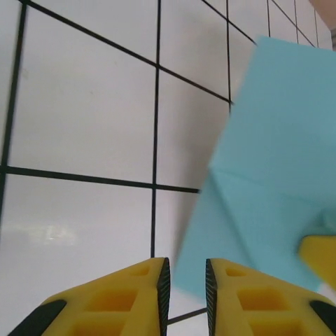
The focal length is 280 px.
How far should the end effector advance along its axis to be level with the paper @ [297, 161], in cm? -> 9.7
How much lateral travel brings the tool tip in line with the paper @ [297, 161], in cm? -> right 7.3
